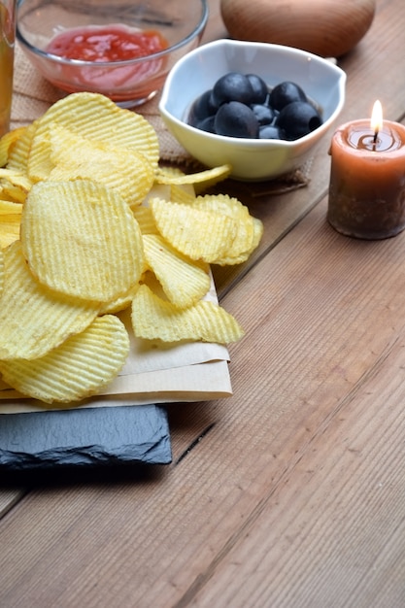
Query: Does the black olive located at [298, 119] surpass 2 inches in width?
Result: no
Query: Quick question, how long is the pile of black olive located at [254, 109]? Use inches.
Result: roughly 3 inches
Query: gripper aperture needed for the white ceramic bowl located at [272, 73]? Use inches.
Result: roughly 4 inches
Query: Not the pixel distance, the real one: how far is the golden yellow chip located at [91, 127] from the tomato sauce in bowl located at [110, 60]? Use inches.
Result: roughly 4 inches
Query: Length of the tomato sauce in bowl located at [110, 60] (longest side)? Use inches.
Result: roughly 3 inches
